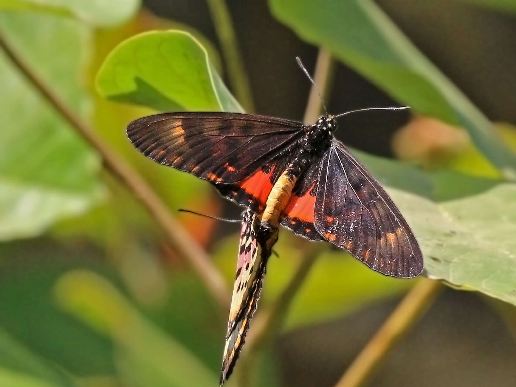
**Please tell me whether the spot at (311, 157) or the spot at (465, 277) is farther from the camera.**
the spot at (311, 157)

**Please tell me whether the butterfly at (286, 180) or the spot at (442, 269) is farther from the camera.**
the butterfly at (286, 180)

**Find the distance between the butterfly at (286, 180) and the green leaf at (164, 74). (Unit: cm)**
roughly 2.9cm

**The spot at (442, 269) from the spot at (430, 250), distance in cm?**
roughly 0.6cm

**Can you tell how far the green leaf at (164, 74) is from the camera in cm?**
roughly 16.0cm

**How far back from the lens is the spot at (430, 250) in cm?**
roughly 15.0cm

